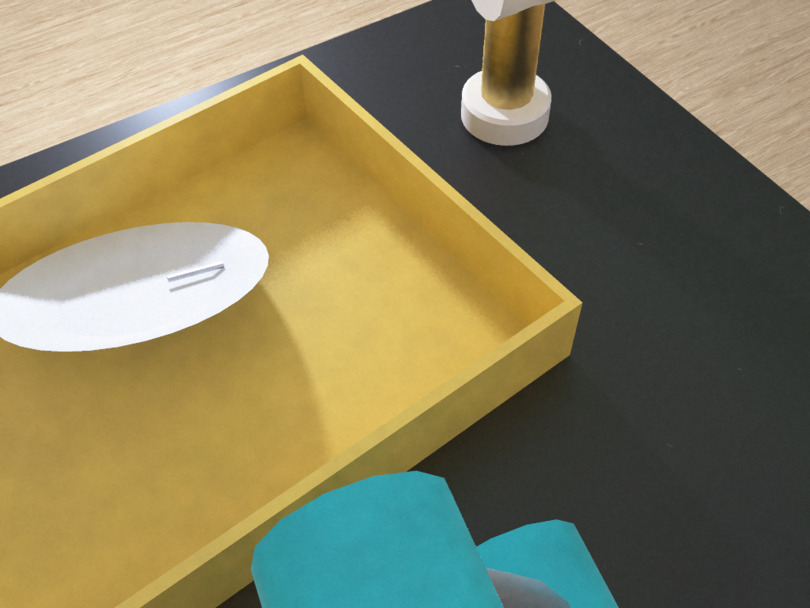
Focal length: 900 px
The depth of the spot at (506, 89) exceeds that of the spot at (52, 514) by 20.4 cm.
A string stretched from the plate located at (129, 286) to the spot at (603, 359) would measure 41.9 cm.
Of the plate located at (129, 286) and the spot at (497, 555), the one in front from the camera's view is the spot at (497, 555).
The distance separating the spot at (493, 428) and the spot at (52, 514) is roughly 35.1 cm.
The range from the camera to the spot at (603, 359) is 77.5 cm.
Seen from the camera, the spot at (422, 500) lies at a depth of 38.3 cm.
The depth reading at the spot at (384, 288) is 82.0 cm.
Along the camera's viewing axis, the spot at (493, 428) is 73.6 cm out.
